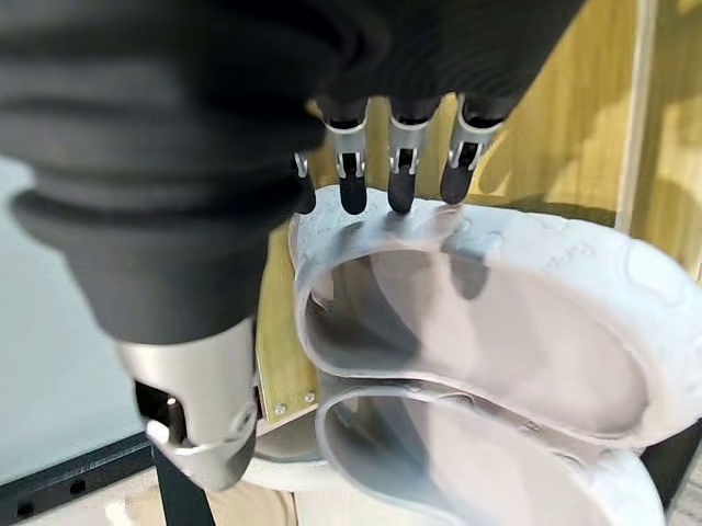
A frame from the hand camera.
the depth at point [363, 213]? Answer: 159 millimeters from the camera.
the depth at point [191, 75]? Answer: 39 millimeters from the camera.
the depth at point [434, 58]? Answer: 62 millimeters from the camera.
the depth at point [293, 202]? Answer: 61 millimeters from the camera.
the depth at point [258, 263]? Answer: 61 millimeters from the camera.
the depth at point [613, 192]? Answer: 166 millimeters from the camera.
